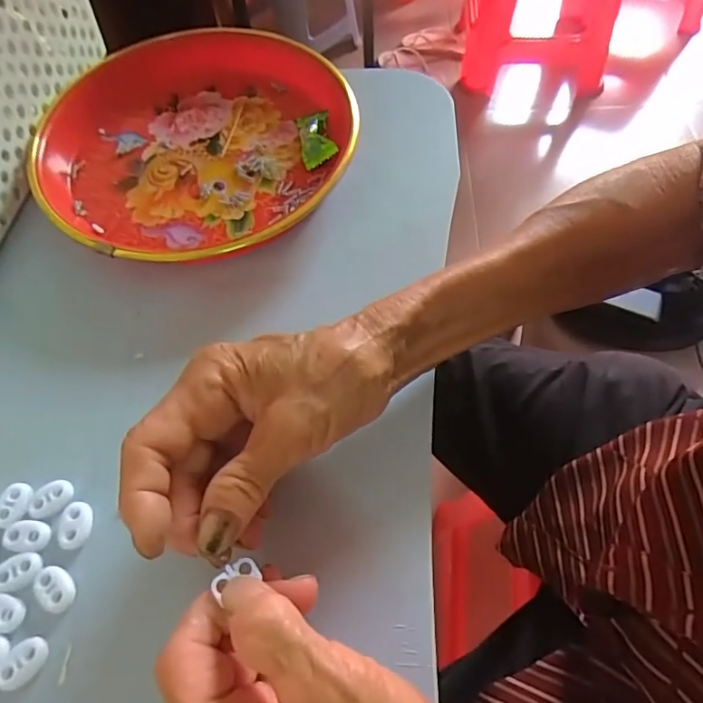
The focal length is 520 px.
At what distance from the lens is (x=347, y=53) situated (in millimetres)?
1713

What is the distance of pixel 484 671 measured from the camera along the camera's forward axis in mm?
392

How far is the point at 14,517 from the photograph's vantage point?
258mm

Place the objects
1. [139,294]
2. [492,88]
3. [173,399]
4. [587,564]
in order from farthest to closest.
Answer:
[492,88], [587,564], [139,294], [173,399]

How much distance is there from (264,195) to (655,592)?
326 mm

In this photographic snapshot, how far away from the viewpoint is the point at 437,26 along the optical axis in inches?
67.64

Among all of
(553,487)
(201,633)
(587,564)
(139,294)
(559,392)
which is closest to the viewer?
(201,633)

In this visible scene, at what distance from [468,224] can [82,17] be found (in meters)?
1.421

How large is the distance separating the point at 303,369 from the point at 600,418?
332mm

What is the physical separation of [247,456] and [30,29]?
1.125 ft

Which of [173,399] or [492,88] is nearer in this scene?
[173,399]

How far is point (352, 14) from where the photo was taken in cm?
167.0

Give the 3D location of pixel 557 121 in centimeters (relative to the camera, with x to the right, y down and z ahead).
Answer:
(64.0, -71.3, 162.2)

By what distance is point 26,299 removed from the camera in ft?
1.095

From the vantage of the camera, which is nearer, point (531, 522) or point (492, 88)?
point (531, 522)

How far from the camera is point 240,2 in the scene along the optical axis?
1562mm

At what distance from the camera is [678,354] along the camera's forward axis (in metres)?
0.735

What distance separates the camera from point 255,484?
20.3 cm

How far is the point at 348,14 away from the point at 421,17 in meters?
0.349

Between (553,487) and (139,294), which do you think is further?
(553,487)

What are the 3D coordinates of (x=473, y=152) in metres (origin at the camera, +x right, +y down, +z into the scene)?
(0.373, -0.609, 1.600)

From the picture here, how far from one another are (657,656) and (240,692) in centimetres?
20.7

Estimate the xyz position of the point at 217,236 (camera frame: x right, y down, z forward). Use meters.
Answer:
(-0.088, -0.075, 0.343)
